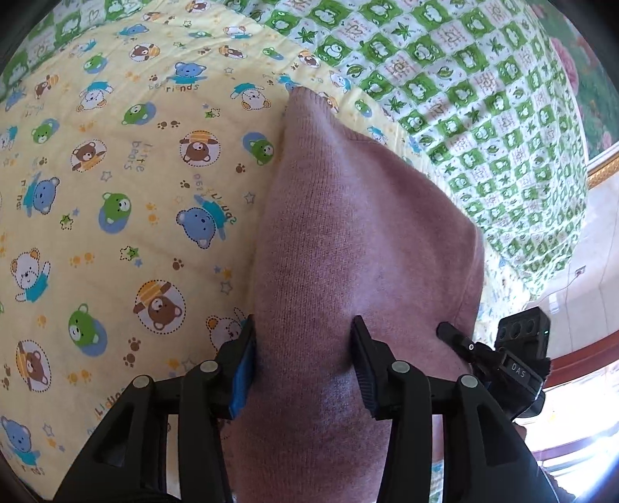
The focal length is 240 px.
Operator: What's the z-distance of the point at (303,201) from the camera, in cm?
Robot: 13.6
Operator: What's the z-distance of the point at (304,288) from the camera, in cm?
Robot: 11.8
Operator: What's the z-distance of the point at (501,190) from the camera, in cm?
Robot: 37.2
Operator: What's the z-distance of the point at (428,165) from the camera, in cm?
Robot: 34.4
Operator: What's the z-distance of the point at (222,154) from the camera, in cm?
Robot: 17.3
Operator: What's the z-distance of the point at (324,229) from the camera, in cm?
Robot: 13.1
